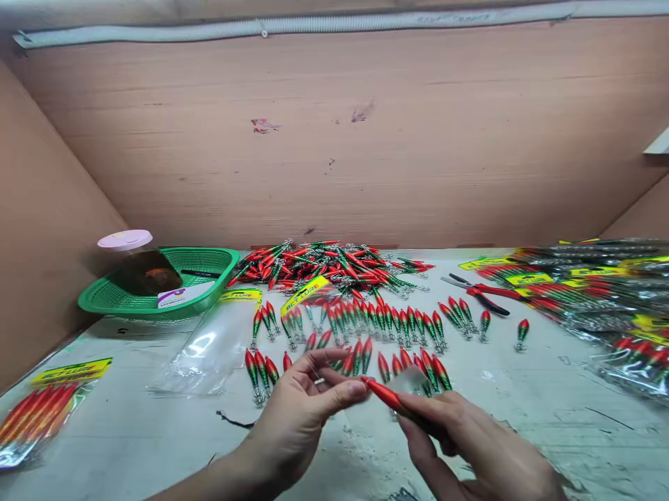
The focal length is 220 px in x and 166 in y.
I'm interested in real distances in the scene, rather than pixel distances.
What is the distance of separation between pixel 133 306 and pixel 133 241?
222 millimetres

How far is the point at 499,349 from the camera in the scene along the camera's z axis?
1.299 ft

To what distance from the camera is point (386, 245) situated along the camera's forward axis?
1.983ft

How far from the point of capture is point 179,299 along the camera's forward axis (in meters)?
0.44

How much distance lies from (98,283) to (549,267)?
101.9 cm

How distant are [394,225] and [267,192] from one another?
0.32m

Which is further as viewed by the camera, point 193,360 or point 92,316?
point 92,316

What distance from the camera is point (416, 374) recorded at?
34.1 cm

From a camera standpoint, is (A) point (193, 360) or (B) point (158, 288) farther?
(B) point (158, 288)

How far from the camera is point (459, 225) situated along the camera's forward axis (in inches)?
22.68

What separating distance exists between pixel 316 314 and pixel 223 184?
0.41 meters

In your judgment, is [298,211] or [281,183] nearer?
[281,183]

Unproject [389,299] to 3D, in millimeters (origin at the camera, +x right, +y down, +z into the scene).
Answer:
(117, 142, 494)

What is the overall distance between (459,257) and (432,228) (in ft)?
0.54

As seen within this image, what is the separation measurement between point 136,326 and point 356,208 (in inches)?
22.66

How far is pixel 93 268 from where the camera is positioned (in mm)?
414

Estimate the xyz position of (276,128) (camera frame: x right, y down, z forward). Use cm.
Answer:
(-10.5, -29.0, 38.5)

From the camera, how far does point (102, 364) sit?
12.82 inches

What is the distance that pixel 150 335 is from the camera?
0.38 m

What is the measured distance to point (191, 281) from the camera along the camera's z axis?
1.743ft

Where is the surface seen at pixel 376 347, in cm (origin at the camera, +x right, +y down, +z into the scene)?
(6.9, 21.9, 38.1)
